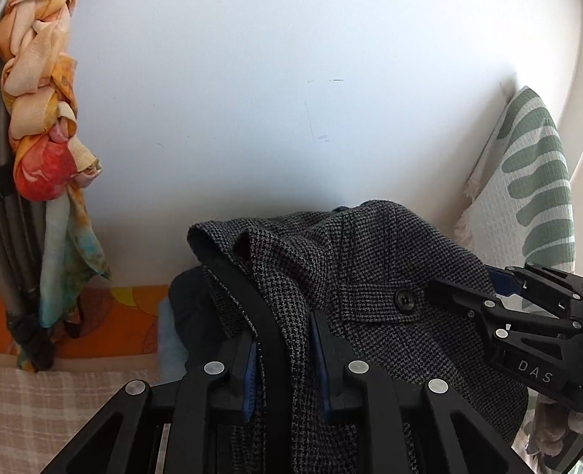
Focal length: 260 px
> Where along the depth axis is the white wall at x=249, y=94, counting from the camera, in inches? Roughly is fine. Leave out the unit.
7
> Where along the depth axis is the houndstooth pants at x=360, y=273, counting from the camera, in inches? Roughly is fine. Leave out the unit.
6
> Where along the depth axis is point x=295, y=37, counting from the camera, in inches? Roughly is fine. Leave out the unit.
6
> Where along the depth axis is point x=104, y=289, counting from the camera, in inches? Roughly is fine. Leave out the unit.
9
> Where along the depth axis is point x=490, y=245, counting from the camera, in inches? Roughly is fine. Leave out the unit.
12
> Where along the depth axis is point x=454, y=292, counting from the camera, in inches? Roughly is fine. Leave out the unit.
5
